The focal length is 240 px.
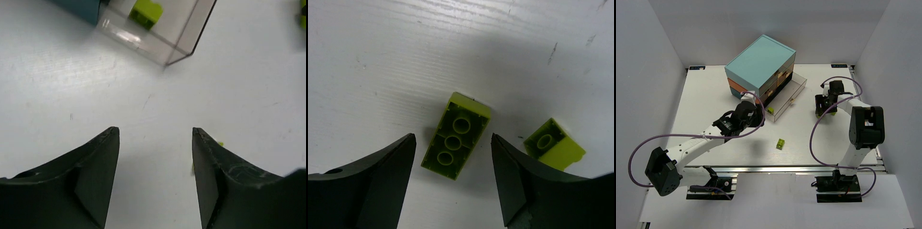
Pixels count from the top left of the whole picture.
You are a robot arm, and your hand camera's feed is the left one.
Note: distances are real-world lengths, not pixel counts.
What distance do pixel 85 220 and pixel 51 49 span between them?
238 mm

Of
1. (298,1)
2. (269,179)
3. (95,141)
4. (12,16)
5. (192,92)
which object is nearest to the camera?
(269,179)

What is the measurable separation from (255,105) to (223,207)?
0.314 metres

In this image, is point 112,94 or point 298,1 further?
point 298,1

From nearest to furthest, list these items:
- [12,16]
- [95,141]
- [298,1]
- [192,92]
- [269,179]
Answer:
[269,179], [95,141], [12,16], [192,92], [298,1]

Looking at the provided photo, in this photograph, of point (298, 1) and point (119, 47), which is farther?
point (298, 1)

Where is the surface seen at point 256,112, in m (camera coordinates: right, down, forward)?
(0.158, -0.003, 0.353)

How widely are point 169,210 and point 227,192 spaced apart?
10.76 inches

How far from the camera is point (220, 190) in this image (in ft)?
0.239

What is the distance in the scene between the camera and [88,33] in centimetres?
28.6

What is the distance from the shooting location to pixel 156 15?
268 millimetres

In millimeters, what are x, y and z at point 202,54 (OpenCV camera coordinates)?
(71, -85, 327)

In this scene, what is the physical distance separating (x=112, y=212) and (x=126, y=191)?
30mm

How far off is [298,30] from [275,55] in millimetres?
66

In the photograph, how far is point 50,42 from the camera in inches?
10.82

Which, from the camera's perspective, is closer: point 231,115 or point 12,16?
point 12,16

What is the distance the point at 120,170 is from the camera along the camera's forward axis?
0.983 feet

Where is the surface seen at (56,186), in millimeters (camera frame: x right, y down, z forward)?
(-26, 20, 66)

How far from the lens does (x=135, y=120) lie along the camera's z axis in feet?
0.996

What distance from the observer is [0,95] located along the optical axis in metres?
0.263

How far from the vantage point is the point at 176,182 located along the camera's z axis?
12.58 inches

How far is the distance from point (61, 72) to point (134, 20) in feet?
0.357

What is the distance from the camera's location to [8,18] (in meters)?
0.263
